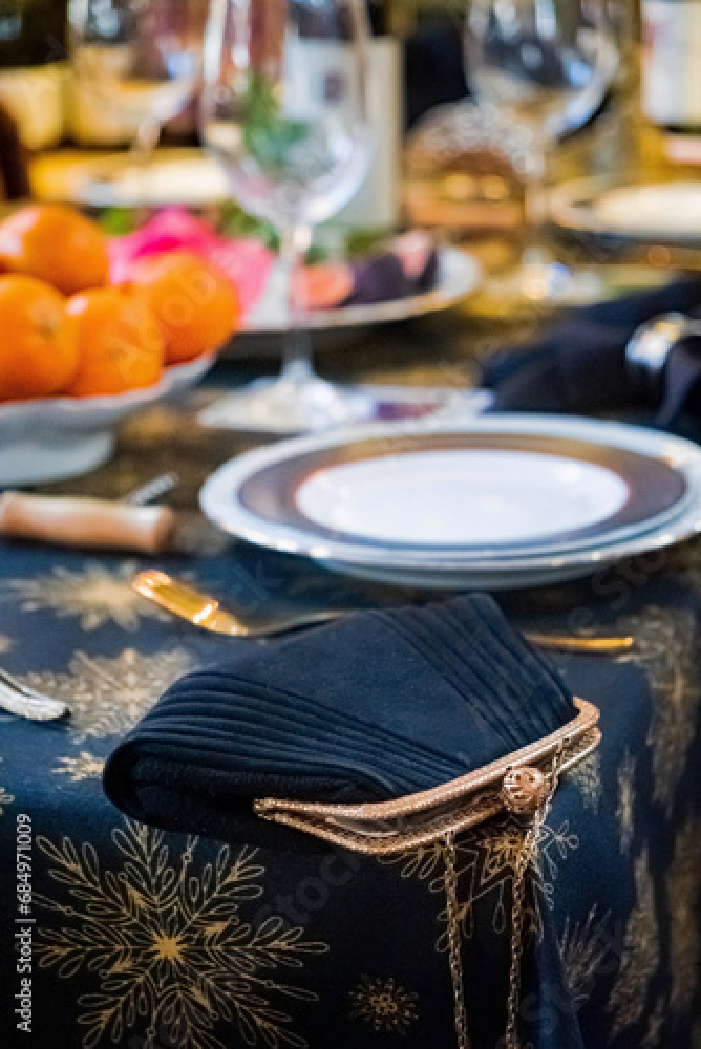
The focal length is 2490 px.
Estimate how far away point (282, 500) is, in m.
1.133
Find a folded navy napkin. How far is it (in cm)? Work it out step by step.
Pixel: (336, 720)
Edges: (105, 779), (546, 666)
Apparent size = sqrt((546 - 105)^2 + (779 - 666)^2) = 455 px
Physical size: about 16.7 cm
Depth = focal length * physical size / apparent size = 2490 * 16.7 / 455 = 91.4 cm
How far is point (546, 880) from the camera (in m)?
0.888
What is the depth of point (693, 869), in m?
1.094
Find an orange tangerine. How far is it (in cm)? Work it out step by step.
Pixel: (187, 303)
Edges: (156, 254), (219, 347)
Apparent size = sqrt((219 - 156)^2 + (347 - 254)^2) = 112 px
Physical size: about 6.0 cm
Depth = focal length * physical size / apparent size = 2490 * 6.0 / 112 = 133.4 cm
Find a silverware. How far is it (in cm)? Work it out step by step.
Pixel: (284, 622)
Edges: (137, 592), (628, 647)
Apparent size = sqrt((628 - 137)^2 + (647 - 592)^2) = 494 px
Physical size: about 21.2 cm
Depth = focal length * physical size / apparent size = 2490 * 21.2 / 494 = 106.9 cm
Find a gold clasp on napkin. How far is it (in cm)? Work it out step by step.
Pixel: (443, 800)
Edges: (263, 817), (595, 745)
Apparent size = sqrt((595 - 263)^2 + (817 - 745)^2) = 340 px
Physical size: about 11.9 cm
Depth = focal length * physical size / apparent size = 2490 * 11.9 / 340 = 87.2 cm
